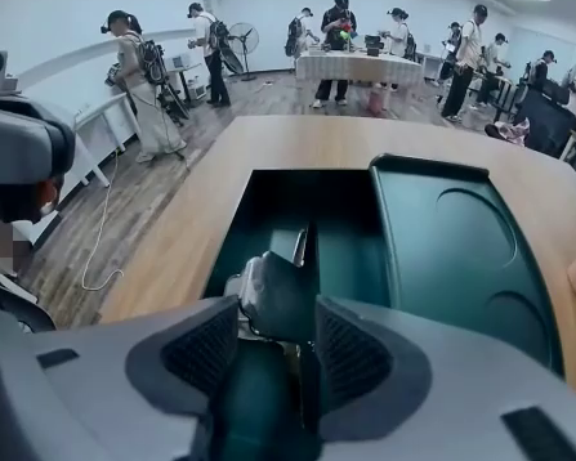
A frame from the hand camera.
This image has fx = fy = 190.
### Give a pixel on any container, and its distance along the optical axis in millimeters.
(351, 219), 221 mm

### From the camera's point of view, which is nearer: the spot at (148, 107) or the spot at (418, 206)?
The spot at (418, 206).

